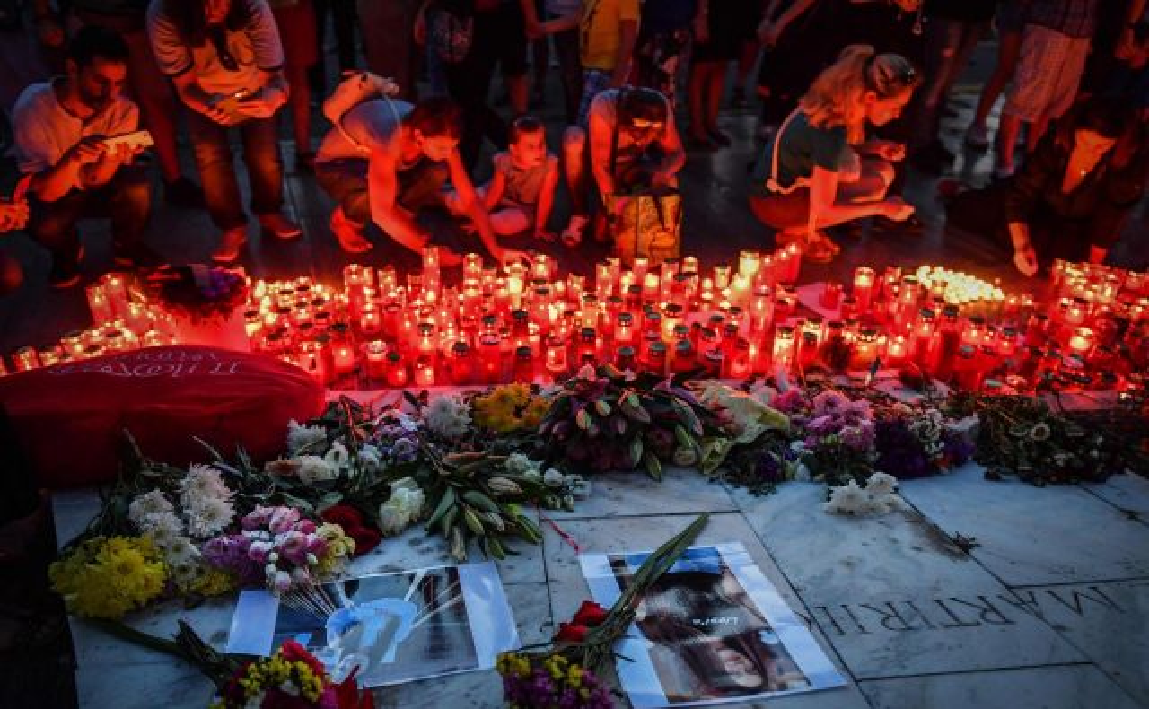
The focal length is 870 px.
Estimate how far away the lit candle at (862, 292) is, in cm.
435.0
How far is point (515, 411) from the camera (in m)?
3.12
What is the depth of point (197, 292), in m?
3.44
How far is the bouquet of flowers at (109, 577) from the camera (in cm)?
226.6
